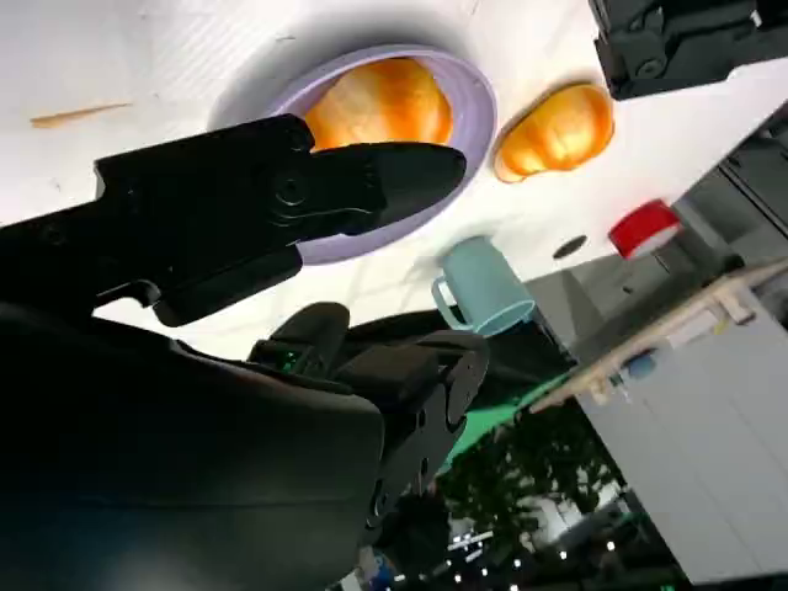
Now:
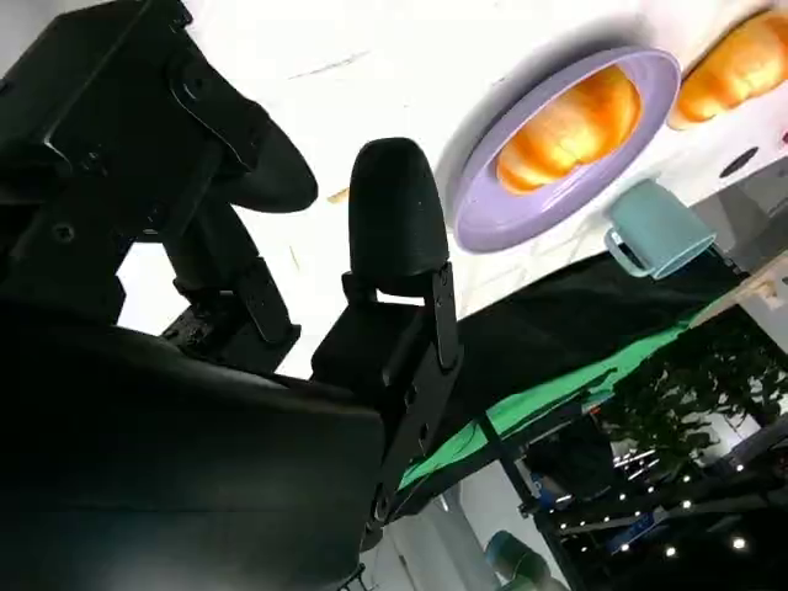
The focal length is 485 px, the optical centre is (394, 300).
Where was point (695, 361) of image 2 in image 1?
[534, 447]
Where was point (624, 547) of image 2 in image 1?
out of view
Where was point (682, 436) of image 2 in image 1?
[515, 518]
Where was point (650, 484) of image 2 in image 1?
[483, 566]
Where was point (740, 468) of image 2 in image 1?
[563, 555]
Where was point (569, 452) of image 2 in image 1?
[408, 526]
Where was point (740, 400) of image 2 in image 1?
[568, 489]
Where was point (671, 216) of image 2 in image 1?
[496, 274]
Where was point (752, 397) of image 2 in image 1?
[578, 486]
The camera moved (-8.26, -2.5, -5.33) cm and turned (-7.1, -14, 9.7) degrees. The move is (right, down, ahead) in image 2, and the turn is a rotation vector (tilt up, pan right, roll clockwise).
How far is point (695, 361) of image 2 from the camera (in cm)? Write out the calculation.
Same point in image 1: (534, 447)
Lens distortion: small
With the camera's turn undone = (534, 447) rotated by (7.1, 14, -9.7) degrees = (689, 358)
Disparity in x = 689 - 695 = -6 px, too small to triangulate
Estimated depth ~ 383.3 cm
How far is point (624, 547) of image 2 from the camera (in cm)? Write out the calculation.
Same point in image 1: out of view, so can't triangulate
Estimated depth ~ 470.9 cm
